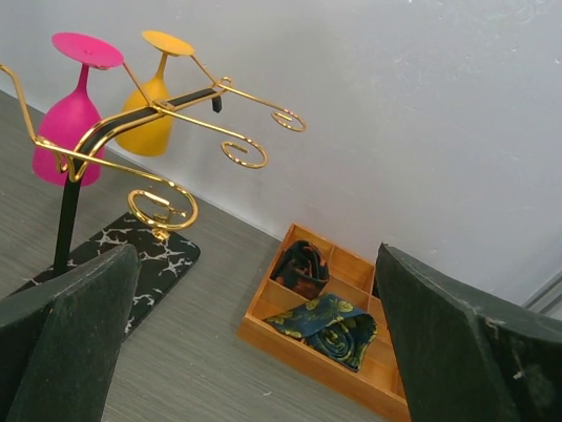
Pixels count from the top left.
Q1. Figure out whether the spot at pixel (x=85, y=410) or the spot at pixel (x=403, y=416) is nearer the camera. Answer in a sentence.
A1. The nearer one is the spot at pixel (x=85, y=410).

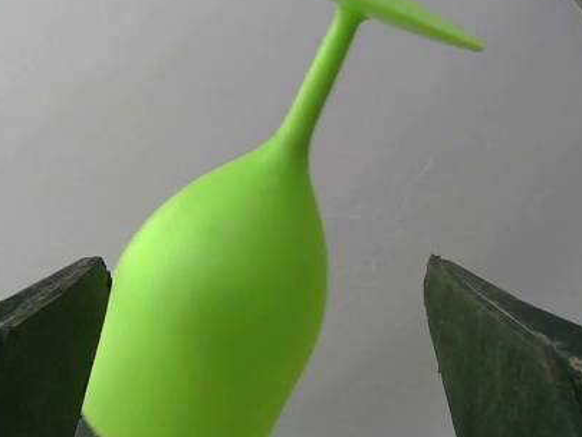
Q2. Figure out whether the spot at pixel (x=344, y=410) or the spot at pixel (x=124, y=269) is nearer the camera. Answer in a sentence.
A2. The nearer one is the spot at pixel (x=124, y=269).

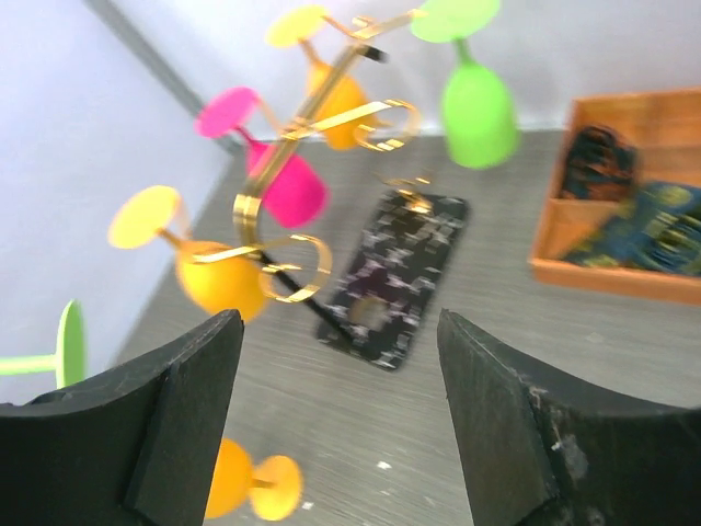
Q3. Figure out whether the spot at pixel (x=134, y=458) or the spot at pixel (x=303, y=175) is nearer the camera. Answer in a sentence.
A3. The nearer one is the spot at pixel (x=134, y=458).

